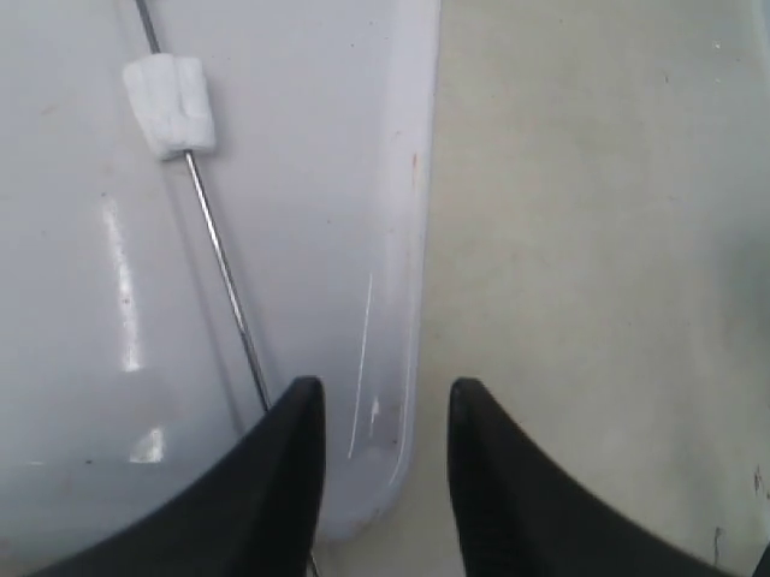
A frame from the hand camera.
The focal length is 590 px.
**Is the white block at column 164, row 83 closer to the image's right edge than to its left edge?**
No.

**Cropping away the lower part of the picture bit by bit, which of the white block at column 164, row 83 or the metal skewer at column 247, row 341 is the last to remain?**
The white block.

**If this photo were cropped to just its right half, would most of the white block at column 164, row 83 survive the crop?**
No.

